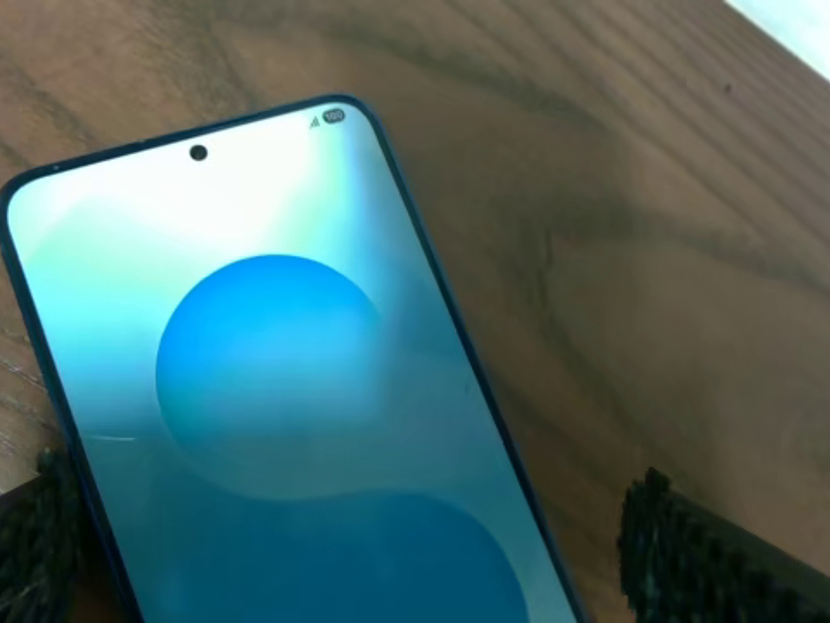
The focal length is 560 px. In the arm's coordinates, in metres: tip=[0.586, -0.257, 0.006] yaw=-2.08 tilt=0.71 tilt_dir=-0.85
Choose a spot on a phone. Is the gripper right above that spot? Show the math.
Phone: pixel (305, 381)
Going straight down, the gripper lands at: (337, 502)
Error right in the image ≈ -0.006 m
Error up in the image ≈ 0.022 m
Image right, in the arm's axes = (cos(yaw), sin(yaw)) = (cos(-2.08), sin(-2.08)) = (-0.487, -0.873)
Image up, in the arm's axes = (-sin(yaw), cos(yaw)) = (0.873, -0.487)
Move = error right * image right + error up * image up = -0.006 * (-0.487, -0.873) + 0.022 * (0.873, -0.487) = (0.022, -0.005) m
New position = tip + move = (0.586, -0.257) + (0.022, -0.005) = (0.608, -0.262) m
Length of the move = sqrt(0.022^2 + (-0.005)^2) = 0.023 m
Lined up (within 0.02 m)? 0.023 >= 0.02, so no
